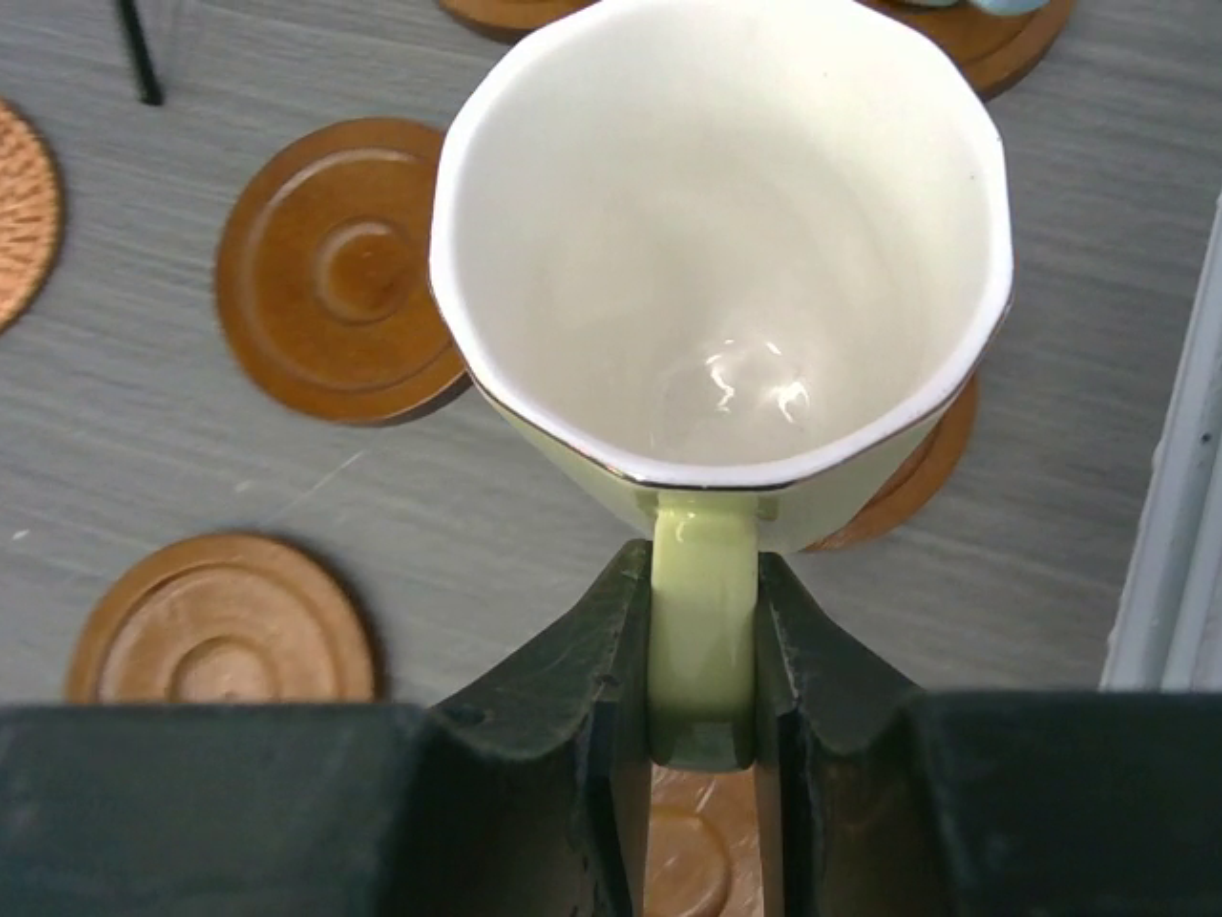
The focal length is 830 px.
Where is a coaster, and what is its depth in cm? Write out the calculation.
Pixel: (338, 335)
Edges: (320, 130), (350, 422)
Apparent span = sqrt((350 - 320)^2 + (422 - 130)^2) = 294 px
Actual span ≈ 10.6 cm
Depth = focal length * actual span / apparent span = 830 * 10.6 / 294 = 29.9 cm
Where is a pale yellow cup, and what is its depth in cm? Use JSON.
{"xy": [720, 228], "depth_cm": 15.7}
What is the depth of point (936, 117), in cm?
12.4
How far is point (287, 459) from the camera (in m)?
0.289
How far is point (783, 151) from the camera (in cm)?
14.5
